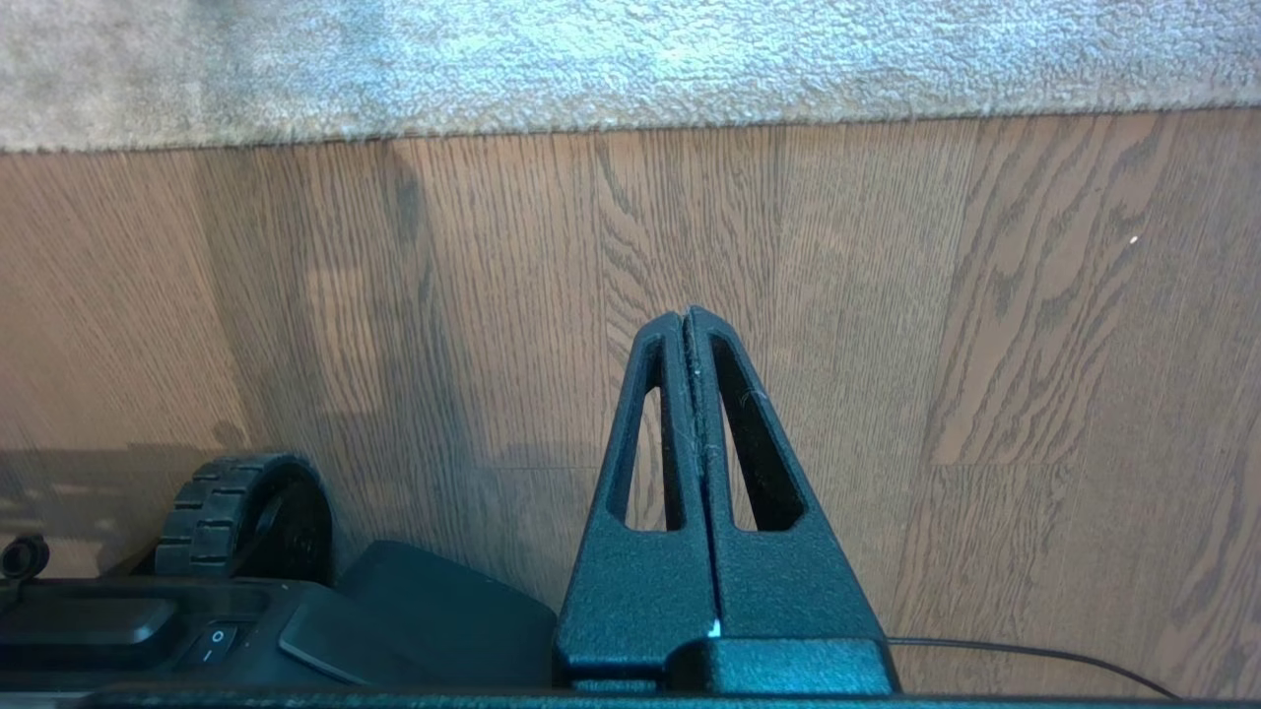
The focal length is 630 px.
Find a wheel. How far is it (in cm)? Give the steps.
Location: (247, 528)
Opposite edges: (170, 512), (330, 519)
Span in the image = √((330 − 170)² + (519 − 512)²) = 160 px
Actual span ≈ 11.8 cm
Distance = focal length × actual span / span in the image = 630 × 11.8 / 160 = 46.5 cm
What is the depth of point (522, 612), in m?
0.56
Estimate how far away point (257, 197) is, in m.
0.45
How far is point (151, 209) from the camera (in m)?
0.46
